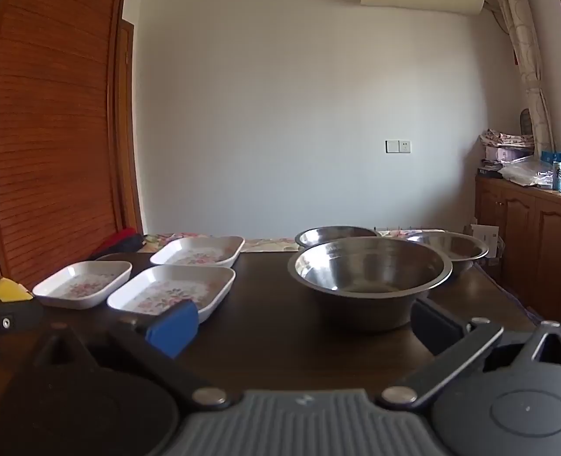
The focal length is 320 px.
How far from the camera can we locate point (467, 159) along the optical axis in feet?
6.540

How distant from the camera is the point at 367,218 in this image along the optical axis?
220.8cm

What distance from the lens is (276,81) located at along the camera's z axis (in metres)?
2.081

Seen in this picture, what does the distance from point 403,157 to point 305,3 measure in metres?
1.331

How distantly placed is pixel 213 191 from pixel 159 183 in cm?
45.9

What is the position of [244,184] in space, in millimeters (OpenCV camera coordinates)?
(-257, -309, 2282)

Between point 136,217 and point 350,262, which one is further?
point 136,217

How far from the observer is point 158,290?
416 mm

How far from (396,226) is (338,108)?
3.025ft

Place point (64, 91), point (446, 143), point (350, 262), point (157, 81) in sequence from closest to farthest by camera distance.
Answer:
1. point (350, 262)
2. point (64, 91)
3. point (446, 143)
4. point (157, 81)

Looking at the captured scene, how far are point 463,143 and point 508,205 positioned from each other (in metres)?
0.621

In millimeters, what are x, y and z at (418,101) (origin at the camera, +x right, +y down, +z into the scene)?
(936, -880, 1963)

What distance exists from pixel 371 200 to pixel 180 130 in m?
1.478

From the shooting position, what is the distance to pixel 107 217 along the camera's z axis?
1.250m

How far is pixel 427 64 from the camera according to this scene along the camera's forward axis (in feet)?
6.195

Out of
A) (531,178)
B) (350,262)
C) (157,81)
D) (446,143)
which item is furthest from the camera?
(157,81)

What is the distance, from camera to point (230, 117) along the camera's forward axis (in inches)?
86.07

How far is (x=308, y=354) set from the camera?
0.269m

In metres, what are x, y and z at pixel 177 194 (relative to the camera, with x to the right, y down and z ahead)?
(-0.788, -0.250, 2.377)

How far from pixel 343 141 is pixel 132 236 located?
1471 millimetres

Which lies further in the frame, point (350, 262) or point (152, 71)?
point (152, 71)

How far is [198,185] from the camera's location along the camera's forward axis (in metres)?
2.334

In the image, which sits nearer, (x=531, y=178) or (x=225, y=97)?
(x=531, y=178)
